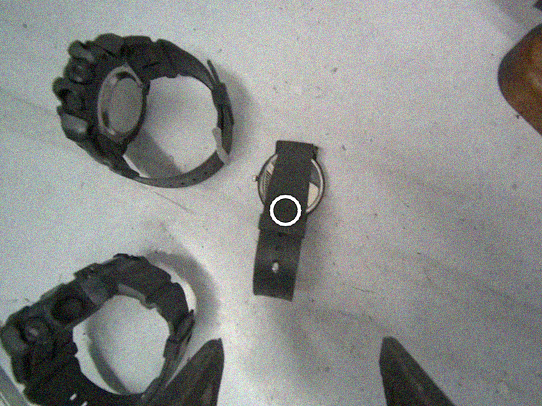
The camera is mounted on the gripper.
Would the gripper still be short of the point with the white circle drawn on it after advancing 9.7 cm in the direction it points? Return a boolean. False
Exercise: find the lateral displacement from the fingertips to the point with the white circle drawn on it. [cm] 0.8 cm left.
